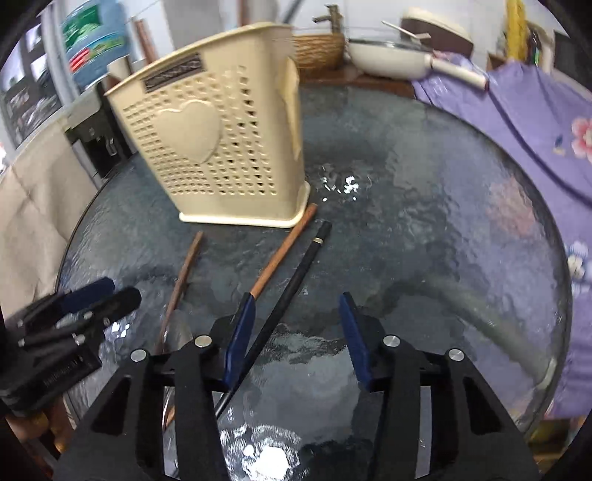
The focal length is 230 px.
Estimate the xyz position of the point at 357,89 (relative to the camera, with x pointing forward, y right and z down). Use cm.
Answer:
(46.3, 15.2, -37.1)

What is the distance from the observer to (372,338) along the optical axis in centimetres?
8.1

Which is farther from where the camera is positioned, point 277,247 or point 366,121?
point 366,121

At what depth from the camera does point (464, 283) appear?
0.461ft

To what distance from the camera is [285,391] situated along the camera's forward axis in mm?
116

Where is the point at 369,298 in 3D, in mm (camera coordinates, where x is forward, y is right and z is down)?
(148, 51, 42)

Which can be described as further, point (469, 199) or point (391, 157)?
point (391, 157)

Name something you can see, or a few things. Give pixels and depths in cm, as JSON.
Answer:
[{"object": "white pan", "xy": [392, 56], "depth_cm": 43.0}]

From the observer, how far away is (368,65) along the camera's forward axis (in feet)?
1.649

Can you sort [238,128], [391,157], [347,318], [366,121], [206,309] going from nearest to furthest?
1. [347,318]
2. [238,128]
3. [206,309]
4. [391,157]
5. [366,121]

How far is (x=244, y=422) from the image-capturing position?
0.341ft

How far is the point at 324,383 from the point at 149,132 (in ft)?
0.700

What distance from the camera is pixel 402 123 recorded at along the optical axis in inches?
12.40

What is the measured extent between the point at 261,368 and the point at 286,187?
0.128 metres

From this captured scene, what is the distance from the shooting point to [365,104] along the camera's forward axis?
0.382 m

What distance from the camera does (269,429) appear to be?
10.0cm

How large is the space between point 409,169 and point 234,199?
0.194 metres

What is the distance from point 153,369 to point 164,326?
100 mm
